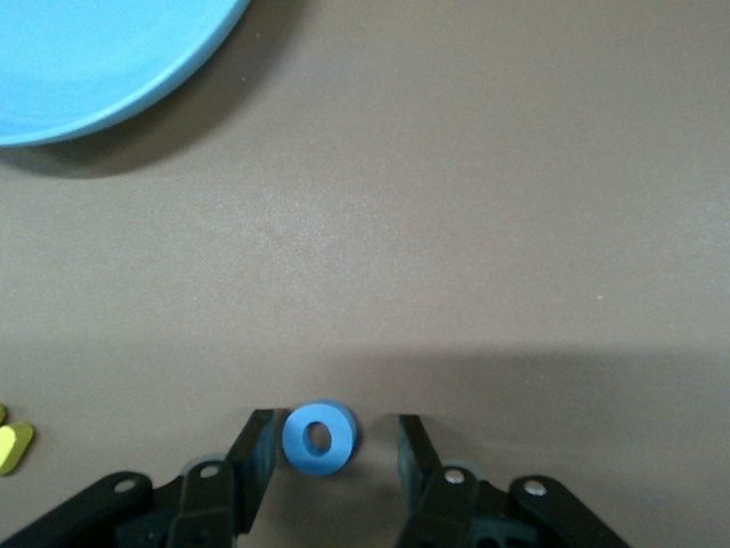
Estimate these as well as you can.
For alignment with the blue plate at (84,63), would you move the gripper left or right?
left

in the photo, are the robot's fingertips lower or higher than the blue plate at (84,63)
lower

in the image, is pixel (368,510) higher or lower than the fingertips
lower

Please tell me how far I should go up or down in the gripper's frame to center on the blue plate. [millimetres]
up by 144

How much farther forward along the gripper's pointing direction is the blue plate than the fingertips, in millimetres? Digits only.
32

